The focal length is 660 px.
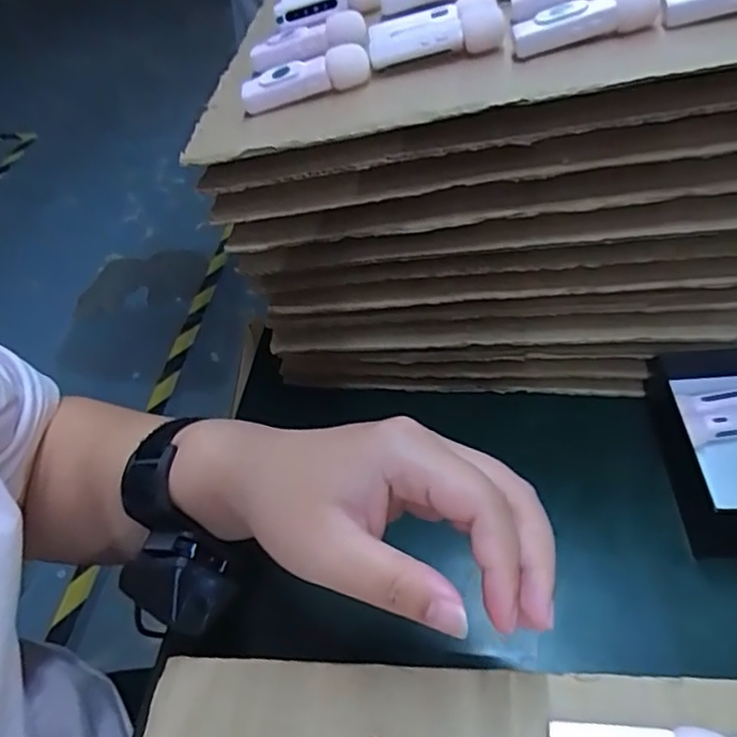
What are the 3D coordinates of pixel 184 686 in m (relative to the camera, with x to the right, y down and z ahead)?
(-0.082, 0.141, 0.288)

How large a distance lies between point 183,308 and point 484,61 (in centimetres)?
146.3

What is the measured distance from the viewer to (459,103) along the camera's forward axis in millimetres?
295

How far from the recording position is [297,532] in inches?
9.54

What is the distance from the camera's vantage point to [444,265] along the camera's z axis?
0.37 meters

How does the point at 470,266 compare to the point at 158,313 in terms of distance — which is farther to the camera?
the point at 158,313

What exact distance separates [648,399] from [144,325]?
1.47 metres

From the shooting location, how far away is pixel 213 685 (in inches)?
11.26

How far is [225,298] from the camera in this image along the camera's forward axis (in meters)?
1.67

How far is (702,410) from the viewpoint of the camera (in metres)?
0.39

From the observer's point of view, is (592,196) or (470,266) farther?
(470,266)

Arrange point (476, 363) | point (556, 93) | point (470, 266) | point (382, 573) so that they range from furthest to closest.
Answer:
point (476, 363), point (470, 266), point (556, 93), point (382, 573)

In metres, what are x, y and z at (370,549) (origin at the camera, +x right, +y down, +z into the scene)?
(0.001, 0.064, 0.232)

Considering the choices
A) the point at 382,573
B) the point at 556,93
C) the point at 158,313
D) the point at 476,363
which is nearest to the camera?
the point at 382,573

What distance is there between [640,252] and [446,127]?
12.4 cm

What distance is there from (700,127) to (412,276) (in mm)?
157

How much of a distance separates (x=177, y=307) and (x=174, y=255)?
0.741 ft

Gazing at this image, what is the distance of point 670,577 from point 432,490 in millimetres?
192

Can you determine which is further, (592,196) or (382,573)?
(592,196)

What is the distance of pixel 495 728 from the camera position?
26.3 cm

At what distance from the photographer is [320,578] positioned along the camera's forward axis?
0.25 m

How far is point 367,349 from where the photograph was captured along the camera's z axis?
429 mm

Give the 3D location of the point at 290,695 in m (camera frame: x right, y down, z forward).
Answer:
(-0.034, 0.140, 0.278)
